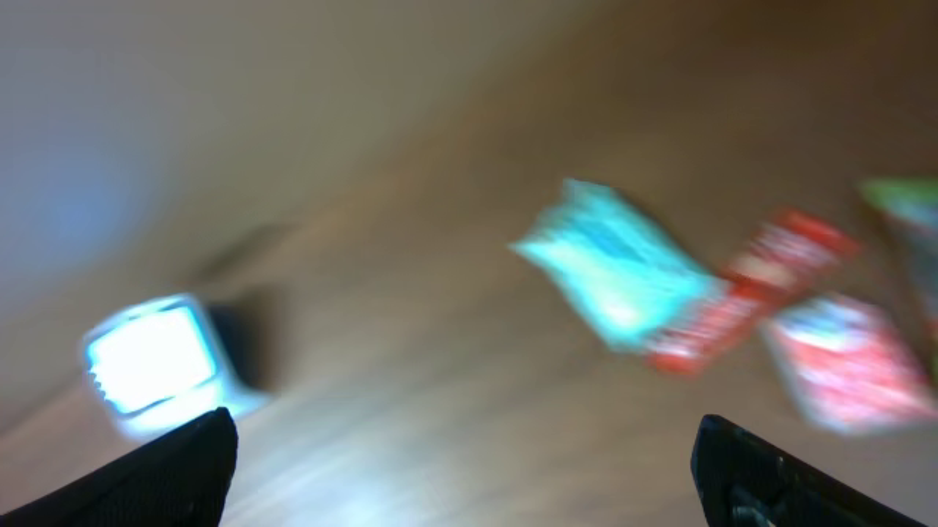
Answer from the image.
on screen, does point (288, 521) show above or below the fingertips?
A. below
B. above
A
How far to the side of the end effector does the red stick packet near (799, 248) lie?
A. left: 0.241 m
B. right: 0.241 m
B
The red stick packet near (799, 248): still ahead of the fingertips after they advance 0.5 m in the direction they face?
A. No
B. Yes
A
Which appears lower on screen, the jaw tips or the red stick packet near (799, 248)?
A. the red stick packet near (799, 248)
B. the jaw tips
B
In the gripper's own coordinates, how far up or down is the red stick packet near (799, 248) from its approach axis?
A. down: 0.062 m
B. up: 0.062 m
A
